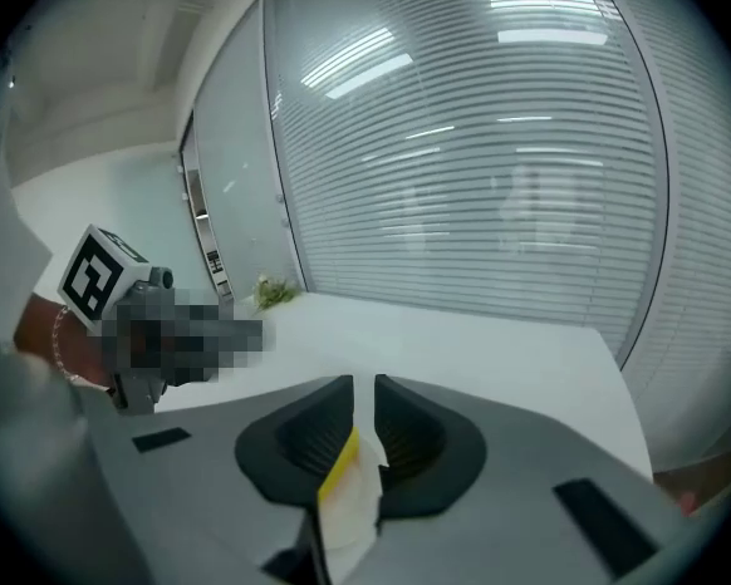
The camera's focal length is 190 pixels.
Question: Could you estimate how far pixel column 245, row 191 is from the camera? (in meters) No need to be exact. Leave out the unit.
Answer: 0.79

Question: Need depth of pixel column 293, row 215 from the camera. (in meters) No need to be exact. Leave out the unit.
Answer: 0.69

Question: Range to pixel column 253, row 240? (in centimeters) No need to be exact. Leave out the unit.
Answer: 92

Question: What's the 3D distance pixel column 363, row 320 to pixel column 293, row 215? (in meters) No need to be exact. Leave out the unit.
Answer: 0.51

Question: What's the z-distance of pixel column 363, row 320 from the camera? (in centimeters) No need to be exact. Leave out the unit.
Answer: 52

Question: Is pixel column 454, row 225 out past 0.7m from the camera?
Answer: no

